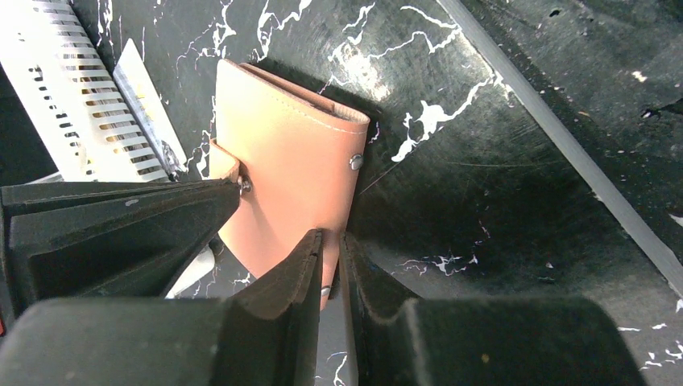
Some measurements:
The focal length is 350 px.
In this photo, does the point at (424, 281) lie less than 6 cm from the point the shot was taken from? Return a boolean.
false

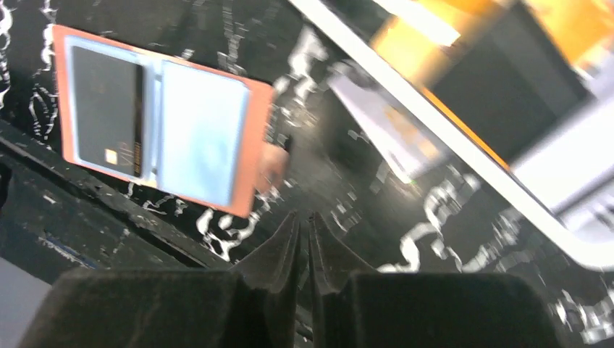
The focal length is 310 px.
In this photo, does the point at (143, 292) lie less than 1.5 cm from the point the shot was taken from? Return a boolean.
false

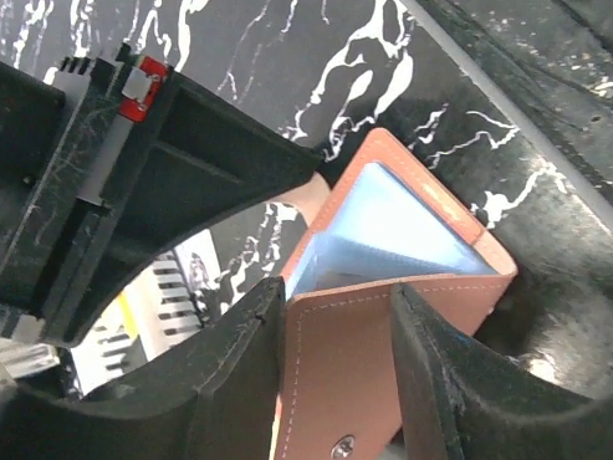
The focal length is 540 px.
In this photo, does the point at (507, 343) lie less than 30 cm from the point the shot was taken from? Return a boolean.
true

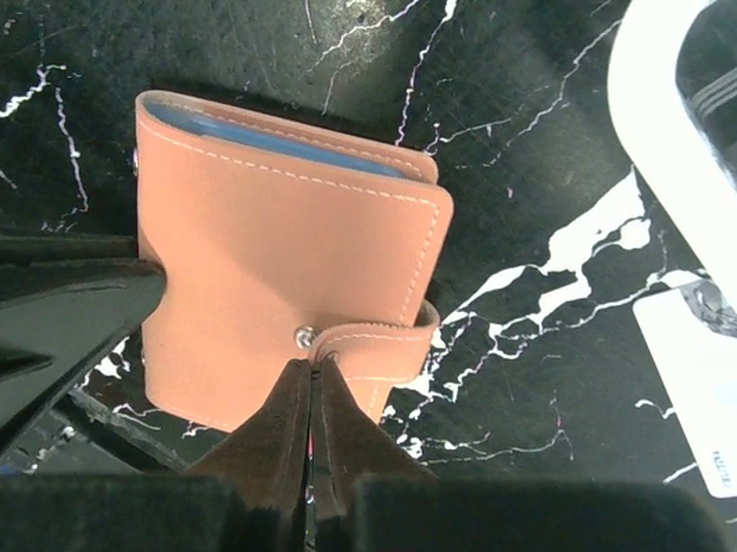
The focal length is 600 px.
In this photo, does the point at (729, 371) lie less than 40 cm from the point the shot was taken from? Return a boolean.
true

